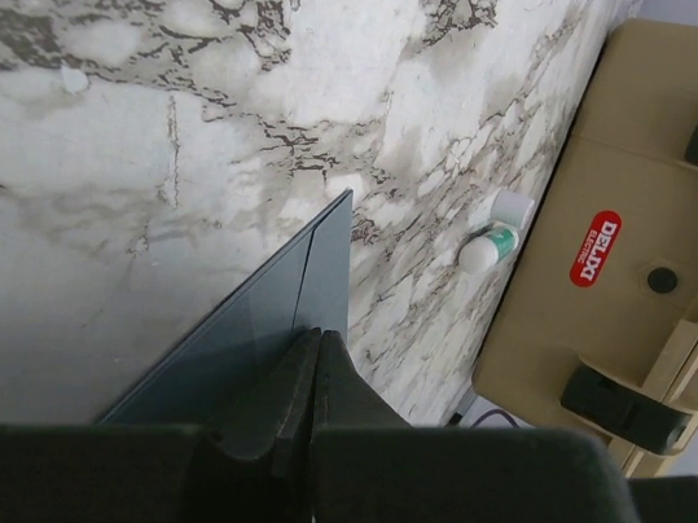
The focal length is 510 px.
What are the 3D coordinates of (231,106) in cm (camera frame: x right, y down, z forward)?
(-2.0, -2.6, 8.7)

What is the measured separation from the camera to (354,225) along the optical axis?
14.9cm

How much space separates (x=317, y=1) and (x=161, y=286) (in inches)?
2.36

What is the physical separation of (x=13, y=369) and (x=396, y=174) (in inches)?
4.74

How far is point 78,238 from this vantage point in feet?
0.231

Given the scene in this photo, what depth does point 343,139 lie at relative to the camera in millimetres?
124

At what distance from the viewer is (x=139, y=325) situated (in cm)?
8.7

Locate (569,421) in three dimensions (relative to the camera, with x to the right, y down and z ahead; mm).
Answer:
(232, 168, 529)

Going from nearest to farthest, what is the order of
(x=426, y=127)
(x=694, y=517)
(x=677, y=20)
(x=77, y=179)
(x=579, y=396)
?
(x=77, y=179) → (x=694, y=517) → (x=426, y=127) → (x=579, y=396) → (x=677, y=20)

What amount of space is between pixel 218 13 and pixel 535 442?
0.239 feet

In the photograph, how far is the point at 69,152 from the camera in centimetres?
6.4

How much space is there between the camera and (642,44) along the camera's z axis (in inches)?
17.54

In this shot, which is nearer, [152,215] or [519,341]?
[152,215]

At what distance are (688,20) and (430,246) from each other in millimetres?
611

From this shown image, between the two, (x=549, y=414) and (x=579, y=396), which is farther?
(x=549, y=414)

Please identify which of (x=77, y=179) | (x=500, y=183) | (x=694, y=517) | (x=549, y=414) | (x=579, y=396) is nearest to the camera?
(x=77, y=179)

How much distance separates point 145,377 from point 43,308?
1.07 inches

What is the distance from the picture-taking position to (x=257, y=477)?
0.149 feet

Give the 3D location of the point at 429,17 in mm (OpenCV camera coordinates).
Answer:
(22, -66, 138)

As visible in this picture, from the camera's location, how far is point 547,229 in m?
0.522

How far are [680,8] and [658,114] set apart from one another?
0.287 metres

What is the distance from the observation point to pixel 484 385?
0.585 metres
